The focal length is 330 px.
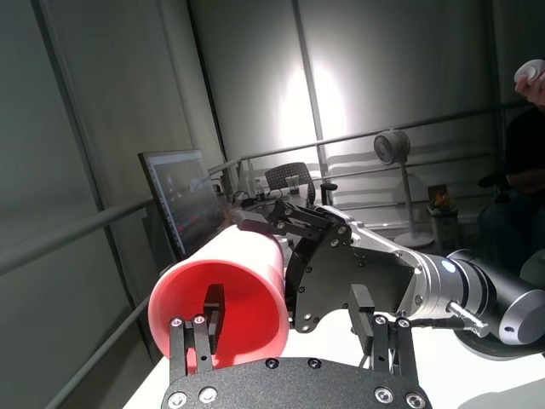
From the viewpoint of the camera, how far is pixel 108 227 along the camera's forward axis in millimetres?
1364

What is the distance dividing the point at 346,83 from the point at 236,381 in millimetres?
3157

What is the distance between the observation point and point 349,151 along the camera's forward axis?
3139mm

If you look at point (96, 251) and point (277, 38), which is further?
point (277, 38)

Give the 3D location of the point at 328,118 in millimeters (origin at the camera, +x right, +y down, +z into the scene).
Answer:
(544, -798, 3101)

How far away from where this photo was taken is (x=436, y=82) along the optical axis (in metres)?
2.780

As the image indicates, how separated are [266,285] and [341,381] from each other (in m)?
0.062

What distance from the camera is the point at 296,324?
0.809 feet

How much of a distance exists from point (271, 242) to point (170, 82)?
2.391 metres

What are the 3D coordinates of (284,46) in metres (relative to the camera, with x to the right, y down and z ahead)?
(0.136, -1.425, 3.007)

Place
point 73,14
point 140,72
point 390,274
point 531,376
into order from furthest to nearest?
point 140,72
point 73,14
point 531,376
point 390,274

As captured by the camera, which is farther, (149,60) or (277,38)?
(277,38)

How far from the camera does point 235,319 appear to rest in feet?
0.716

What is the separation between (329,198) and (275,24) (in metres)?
1.663

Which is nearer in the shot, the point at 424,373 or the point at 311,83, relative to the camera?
the point at 424,373

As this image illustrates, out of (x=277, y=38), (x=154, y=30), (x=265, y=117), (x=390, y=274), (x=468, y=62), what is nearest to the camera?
(x=390, y=274)

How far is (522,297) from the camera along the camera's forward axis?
274 millimetres

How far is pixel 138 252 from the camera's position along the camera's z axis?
61.06 inches

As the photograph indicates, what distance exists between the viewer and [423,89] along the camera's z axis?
2.822m

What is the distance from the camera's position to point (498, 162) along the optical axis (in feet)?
9.279

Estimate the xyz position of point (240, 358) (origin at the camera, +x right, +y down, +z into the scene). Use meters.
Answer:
(-0.017, 0.091, 0.195)

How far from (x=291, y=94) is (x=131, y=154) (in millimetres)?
1896

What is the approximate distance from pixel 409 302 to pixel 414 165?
9.953 ft
